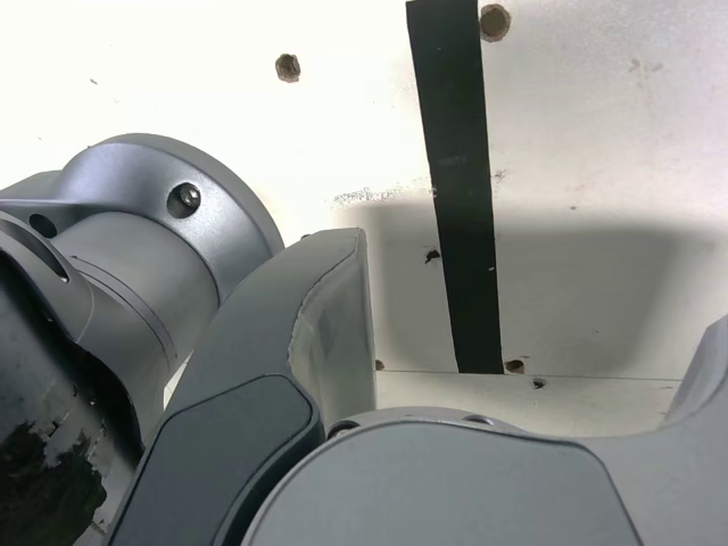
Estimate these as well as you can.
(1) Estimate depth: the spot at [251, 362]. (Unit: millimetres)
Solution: approximately 77 millimetres
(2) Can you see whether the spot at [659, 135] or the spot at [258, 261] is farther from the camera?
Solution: the spot at [258, 261]
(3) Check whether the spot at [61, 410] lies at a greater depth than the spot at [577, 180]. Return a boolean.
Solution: false
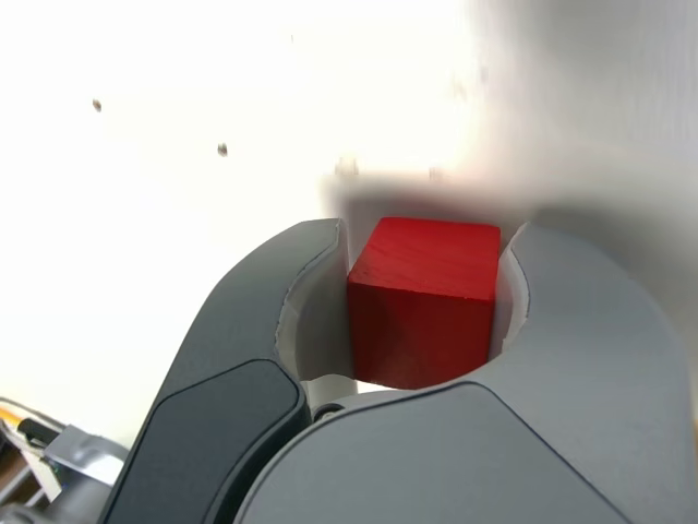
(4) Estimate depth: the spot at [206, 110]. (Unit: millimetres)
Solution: approximately 155 millimetres
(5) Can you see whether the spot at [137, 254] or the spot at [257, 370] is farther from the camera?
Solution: the spot at [137, 254]
